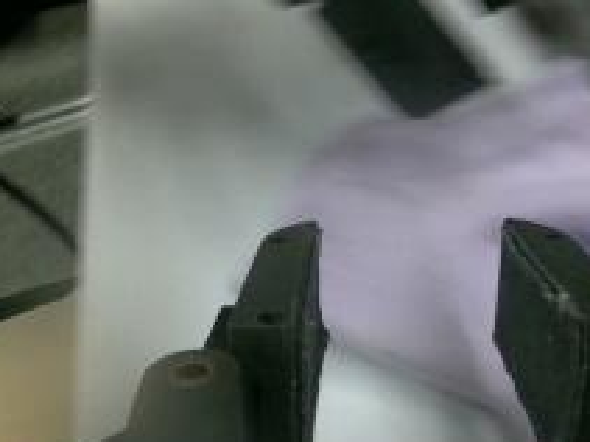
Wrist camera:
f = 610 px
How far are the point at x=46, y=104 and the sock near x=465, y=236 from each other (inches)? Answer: about 53.0 in
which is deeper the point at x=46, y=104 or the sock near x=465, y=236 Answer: the point at x=46, y=104
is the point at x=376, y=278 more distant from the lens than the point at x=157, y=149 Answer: no
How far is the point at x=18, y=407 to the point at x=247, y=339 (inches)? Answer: about 9.6 in
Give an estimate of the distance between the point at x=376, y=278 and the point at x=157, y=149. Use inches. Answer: about 3.6 in
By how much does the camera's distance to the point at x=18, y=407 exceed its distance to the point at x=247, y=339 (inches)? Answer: about 8.0 in
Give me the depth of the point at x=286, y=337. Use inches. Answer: about 2.7 in
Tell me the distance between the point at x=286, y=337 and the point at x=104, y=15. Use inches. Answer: about 9.1 in
